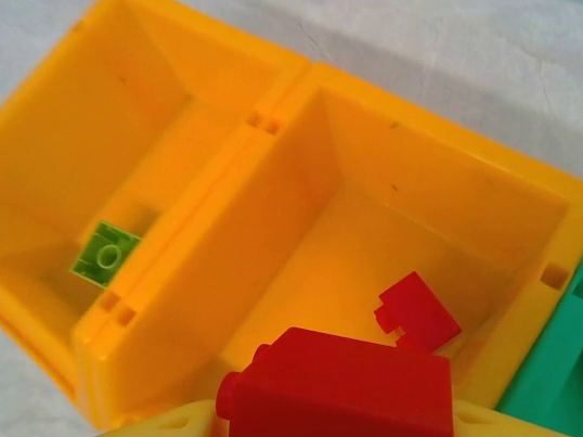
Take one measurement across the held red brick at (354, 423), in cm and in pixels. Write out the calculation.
Physical span ≈ 3.7 cm
Edge pixels: (230, 423), (452, 423)
Span in the image = 452 - 230 = 222 px
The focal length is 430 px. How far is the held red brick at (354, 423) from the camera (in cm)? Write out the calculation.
Distance from the camera = focal length × physical span / span in the image = 430 × 3.7 / 222 = 7.2 cm
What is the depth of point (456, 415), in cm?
7.9
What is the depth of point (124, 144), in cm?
25.0
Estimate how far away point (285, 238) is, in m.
0.21
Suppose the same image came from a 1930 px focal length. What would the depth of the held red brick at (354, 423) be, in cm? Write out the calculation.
Distance from the camera = focal length × physical span / span in the image = 1930 × 3.7 / 222 = 32.2 cm
